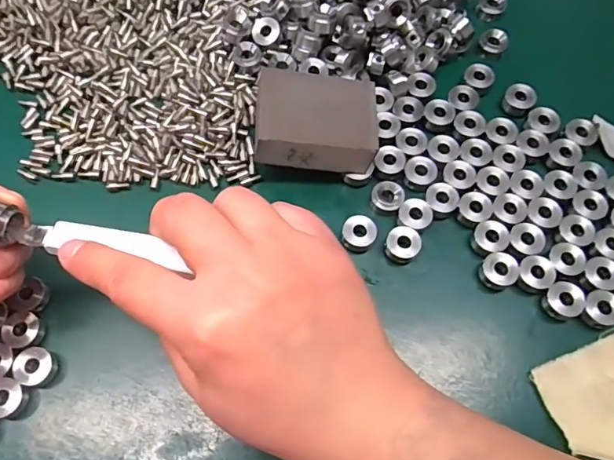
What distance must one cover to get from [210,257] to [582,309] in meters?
0.21

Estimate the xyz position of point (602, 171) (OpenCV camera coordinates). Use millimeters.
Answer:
(178, -35, 303)

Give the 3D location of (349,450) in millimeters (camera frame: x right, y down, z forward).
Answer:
(15, 79, 173)

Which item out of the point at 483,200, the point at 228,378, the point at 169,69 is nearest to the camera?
the point at 228,378

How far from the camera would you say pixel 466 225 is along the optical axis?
0.30 meters

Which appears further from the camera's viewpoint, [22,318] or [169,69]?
[169,69]

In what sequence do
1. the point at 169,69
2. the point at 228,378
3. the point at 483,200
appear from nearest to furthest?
the point at 228,378 < the point at 483,200 < the point at 169,69

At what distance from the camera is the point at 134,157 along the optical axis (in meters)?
0.30

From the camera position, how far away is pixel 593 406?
251 millimetres

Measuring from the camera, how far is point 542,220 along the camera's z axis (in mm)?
296

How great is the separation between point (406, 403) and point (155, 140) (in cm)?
21.7

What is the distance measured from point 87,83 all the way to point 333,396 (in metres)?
0.27

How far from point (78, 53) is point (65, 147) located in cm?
7.3

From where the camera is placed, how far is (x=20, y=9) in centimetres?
33.9

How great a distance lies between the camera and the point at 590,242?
11.22 inches

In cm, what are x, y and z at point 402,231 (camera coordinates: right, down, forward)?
(5.5, 0.1, 28.2)

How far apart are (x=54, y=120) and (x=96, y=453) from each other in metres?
0.21

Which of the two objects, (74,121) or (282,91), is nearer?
(282,91)

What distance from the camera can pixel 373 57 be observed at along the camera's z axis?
328 mm

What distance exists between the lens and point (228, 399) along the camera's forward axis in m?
0.17

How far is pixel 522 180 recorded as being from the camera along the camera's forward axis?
11.94 inches

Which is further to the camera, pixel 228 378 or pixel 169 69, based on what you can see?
pixel 169 69

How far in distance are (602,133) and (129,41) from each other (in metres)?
0.33
